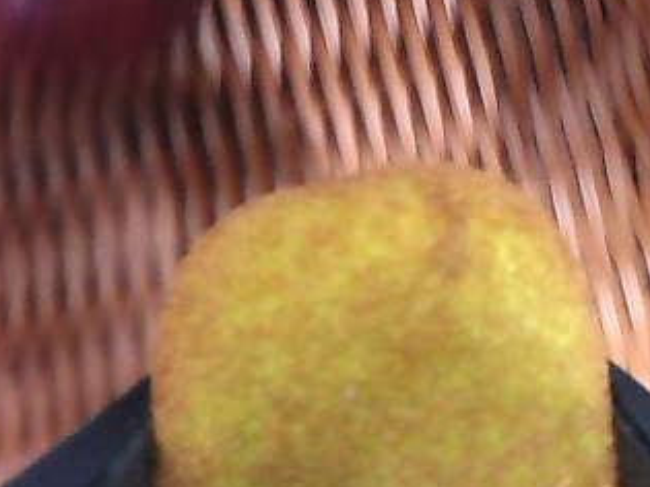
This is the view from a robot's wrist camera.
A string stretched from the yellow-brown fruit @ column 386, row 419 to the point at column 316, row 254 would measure 0.02 m.
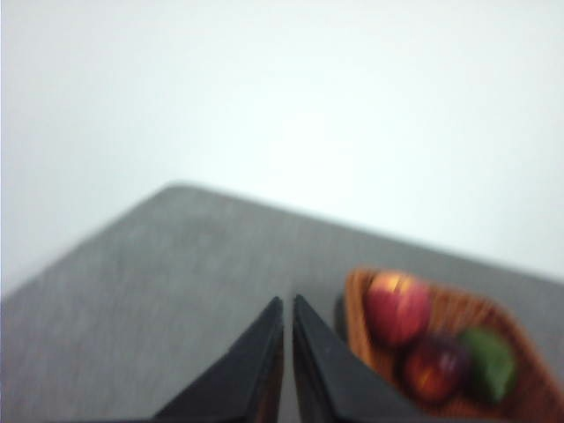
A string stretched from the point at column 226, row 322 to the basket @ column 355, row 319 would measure 0.14 m.
